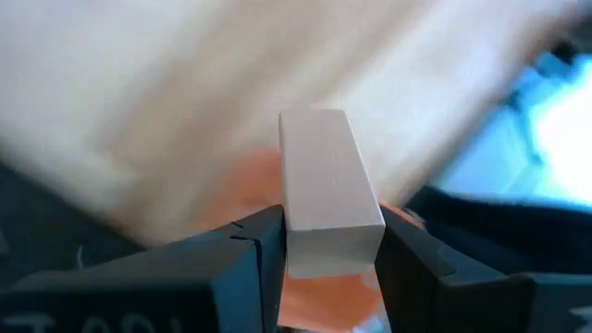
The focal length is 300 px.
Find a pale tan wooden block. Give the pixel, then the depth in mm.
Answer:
(329, 189), 96 mm

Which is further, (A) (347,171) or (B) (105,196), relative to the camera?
(B) (105,196)

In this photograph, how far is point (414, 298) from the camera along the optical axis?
0.070m

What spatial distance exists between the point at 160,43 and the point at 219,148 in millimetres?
76

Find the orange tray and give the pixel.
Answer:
(246,200)

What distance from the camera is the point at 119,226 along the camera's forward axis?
205 mm

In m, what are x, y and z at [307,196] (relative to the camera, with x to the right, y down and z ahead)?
(0.003, 0.008, 0.094)

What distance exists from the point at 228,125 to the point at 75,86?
0.092 metres

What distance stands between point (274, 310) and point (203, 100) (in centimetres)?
15.9

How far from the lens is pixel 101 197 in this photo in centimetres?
19.5

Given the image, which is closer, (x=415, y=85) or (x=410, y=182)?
(x=415, y=85)

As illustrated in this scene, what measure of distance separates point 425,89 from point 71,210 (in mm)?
292

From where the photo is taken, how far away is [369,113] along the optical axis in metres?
0.258

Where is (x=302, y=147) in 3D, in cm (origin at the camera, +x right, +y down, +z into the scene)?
(0.1, -0.8, 11.1)

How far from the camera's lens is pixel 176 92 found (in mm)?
194

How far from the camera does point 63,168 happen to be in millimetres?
182

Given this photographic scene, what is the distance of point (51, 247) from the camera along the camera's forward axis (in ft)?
0.614

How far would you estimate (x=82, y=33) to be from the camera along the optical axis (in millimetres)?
167
